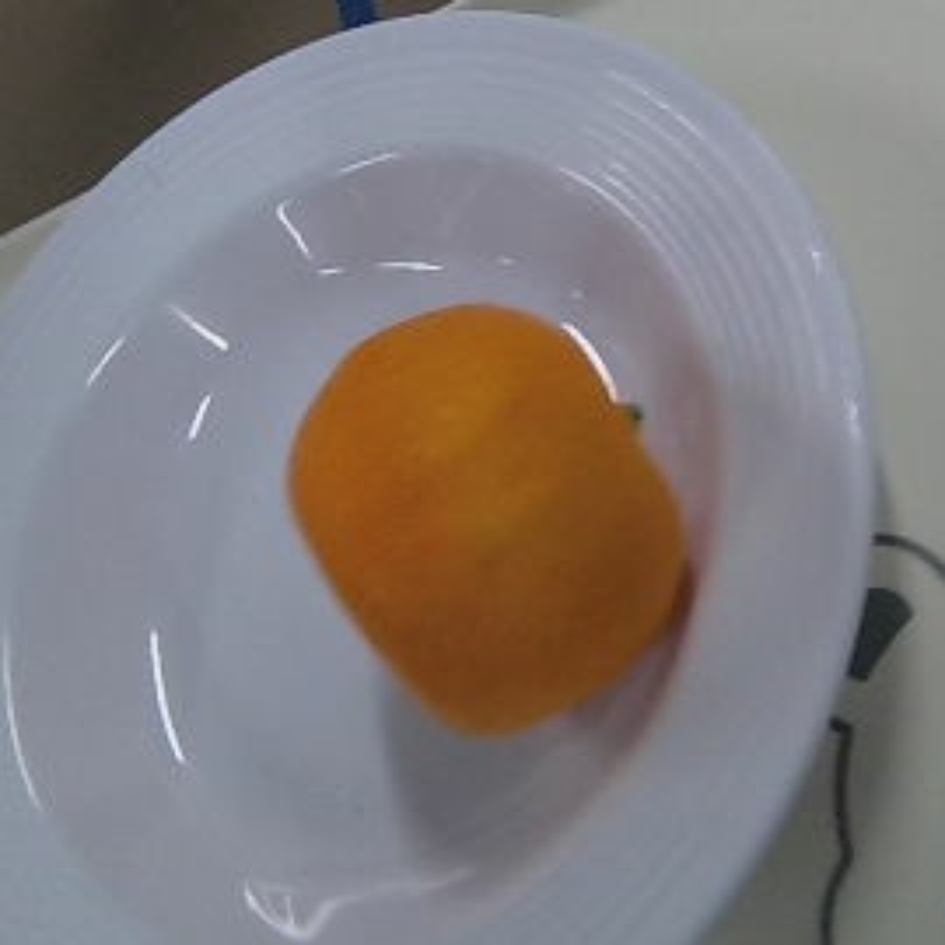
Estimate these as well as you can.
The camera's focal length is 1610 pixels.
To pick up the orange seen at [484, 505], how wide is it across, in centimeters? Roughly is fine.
around 5 cm

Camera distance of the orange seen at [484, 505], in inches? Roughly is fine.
around 10 in

